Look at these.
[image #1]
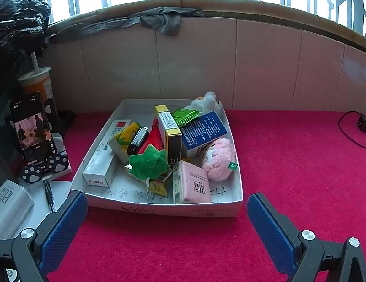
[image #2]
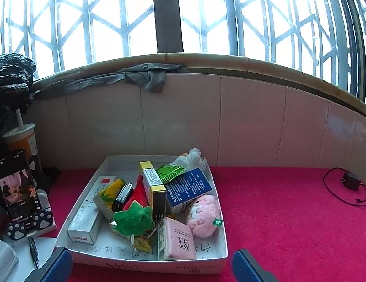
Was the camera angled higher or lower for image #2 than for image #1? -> higher
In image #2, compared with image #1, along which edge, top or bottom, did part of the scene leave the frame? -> bottom
